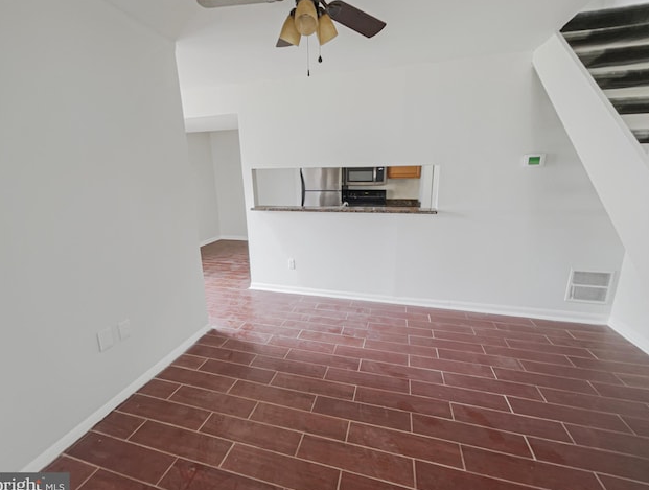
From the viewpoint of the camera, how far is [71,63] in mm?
1438

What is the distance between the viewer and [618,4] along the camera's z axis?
2.25 metres

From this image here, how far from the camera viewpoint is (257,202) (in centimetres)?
342

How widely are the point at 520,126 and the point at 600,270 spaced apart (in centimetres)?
149

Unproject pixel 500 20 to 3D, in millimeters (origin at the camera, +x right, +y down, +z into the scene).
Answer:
(1159, -1484, 1922)

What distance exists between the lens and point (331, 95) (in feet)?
9.42

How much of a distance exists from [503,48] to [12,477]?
4032 mm

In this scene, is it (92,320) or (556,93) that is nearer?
(92,320)

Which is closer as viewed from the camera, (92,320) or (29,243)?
(29,243)

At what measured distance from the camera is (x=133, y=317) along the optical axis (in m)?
1.87

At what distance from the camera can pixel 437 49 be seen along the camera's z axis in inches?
91.9

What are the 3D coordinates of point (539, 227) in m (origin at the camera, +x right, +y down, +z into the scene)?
(1.99, -0.16, 2.67)

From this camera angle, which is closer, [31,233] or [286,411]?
[31,233]

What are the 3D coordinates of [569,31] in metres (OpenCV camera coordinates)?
(1.78, -1.55, 2.12)

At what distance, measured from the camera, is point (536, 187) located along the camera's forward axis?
8.54 ft

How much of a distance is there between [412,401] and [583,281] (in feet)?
7.08

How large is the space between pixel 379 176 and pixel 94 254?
2688mm

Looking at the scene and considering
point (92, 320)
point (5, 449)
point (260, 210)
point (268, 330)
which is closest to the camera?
point (5, 449)

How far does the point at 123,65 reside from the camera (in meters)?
1.71

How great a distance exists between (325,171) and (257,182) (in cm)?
82

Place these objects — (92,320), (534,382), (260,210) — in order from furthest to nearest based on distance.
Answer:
(260,210) → (534,382) → (92,320)

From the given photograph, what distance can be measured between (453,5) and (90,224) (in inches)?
96.5

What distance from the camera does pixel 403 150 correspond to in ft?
9.28
